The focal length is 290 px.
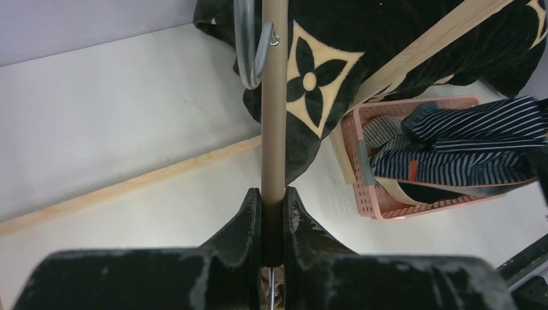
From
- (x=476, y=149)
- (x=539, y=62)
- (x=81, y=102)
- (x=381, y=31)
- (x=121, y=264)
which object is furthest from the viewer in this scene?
(x=539, y=62)

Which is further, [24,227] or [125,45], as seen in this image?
[125,45]

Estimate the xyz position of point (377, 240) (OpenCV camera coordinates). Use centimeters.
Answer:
(20.0, 16.7, 56.6)

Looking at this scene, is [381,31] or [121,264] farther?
[381,31]

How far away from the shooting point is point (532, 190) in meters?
0.674

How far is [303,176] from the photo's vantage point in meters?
0.559

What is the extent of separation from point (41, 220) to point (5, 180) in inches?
3.42

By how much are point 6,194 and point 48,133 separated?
10.7 centimetres

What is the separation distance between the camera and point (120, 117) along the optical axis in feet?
1.665

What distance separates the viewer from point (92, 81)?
1.667ft

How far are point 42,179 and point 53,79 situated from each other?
0.169 meters

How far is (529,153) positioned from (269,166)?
347 mm

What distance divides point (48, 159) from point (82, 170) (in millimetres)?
53

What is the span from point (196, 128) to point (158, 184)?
11.8 centimetres

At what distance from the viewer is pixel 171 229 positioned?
1.606 feet

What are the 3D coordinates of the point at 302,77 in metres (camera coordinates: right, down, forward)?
(0.039, -0.107, 0.404)

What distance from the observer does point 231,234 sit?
86 mm

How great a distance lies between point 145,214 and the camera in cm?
48.5

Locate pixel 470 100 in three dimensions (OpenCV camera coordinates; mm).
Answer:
(403, -112, 590)

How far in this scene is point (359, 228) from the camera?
563 millimetres

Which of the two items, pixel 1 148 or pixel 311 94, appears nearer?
pixel 311 94

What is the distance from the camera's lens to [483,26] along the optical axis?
49.3 cm

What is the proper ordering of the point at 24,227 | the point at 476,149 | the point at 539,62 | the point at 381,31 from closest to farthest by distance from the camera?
1. the point at 476,149
2. the point at 381,31
3. the point at 24,227
4. the point at 539,62
